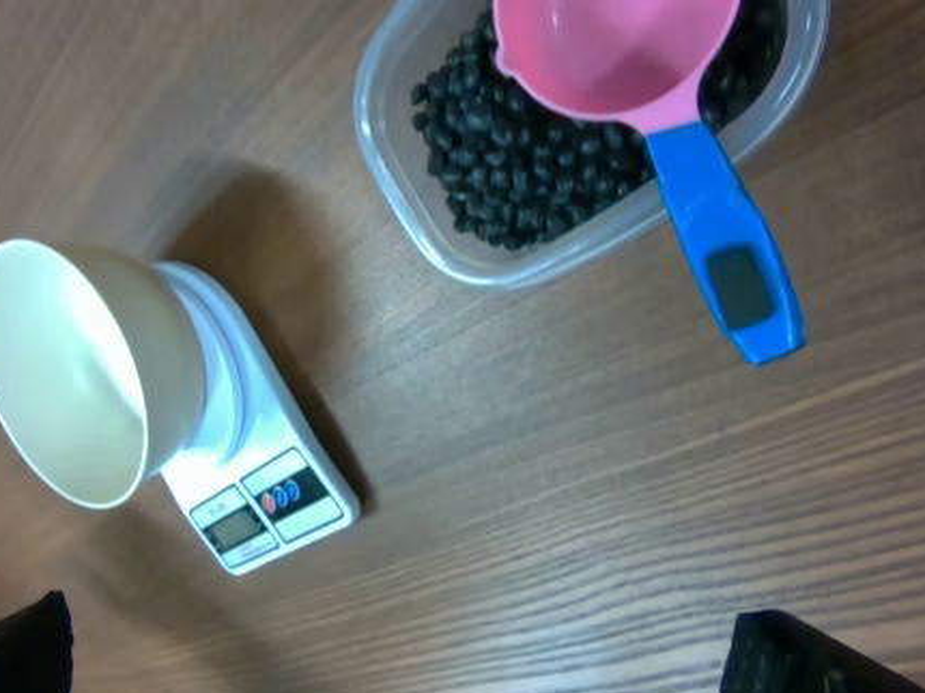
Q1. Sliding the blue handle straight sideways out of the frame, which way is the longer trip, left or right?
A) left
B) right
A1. A)

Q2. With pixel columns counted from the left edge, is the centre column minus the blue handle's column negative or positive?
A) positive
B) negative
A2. B)

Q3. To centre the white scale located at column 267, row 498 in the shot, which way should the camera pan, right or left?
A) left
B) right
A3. A)

